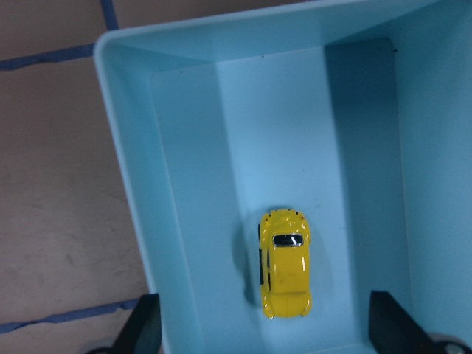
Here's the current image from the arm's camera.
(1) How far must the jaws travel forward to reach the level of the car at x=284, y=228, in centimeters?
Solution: 13.9 centimeters
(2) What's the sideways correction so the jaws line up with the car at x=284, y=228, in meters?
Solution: right by 0.028 meters
